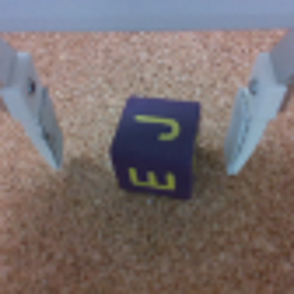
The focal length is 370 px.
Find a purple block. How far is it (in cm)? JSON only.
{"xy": [152, 152], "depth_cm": 15.3}
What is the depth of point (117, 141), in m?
0.157
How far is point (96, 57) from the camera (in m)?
0.232
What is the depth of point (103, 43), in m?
0.239
